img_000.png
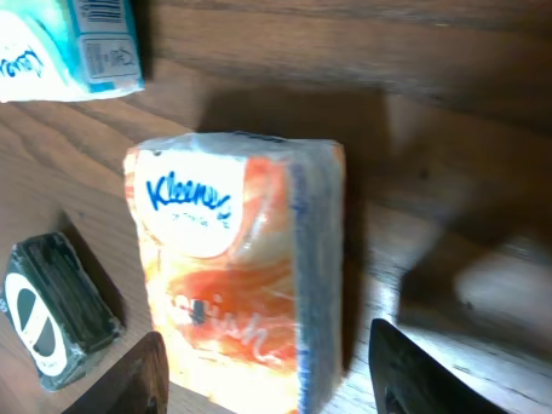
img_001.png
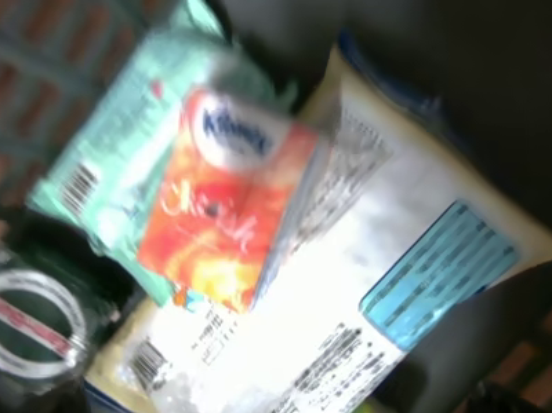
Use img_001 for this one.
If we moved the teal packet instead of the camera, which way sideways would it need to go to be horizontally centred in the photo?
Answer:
right
